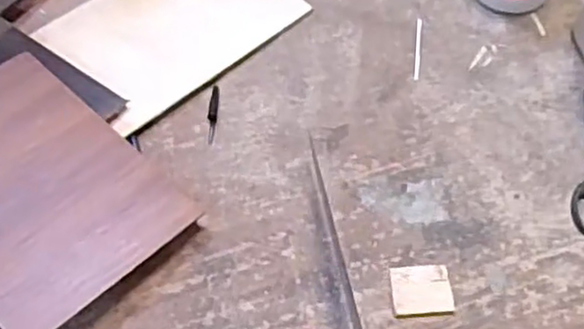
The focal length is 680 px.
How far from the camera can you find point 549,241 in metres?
0.572

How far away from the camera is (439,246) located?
0.570m

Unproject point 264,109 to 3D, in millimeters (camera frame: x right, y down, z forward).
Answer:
(-27, -51, 651)

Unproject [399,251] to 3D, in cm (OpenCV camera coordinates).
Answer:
(9.0, 7.4, 56.8)

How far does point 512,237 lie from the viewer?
0.575m

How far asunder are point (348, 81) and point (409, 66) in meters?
0.062

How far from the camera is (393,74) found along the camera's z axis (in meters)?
0.673

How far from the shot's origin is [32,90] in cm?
62.3

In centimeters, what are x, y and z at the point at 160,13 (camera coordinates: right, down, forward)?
(-13.7, -15.4, 70.8)

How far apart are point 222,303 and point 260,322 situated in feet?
0.117

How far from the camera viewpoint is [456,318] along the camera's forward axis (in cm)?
53.3

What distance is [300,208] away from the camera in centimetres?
59.1

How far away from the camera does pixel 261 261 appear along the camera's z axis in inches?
22.14

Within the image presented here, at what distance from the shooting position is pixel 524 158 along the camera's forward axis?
619 mm

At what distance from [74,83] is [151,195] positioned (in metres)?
0.143

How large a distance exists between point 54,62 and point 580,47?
1.668 ft
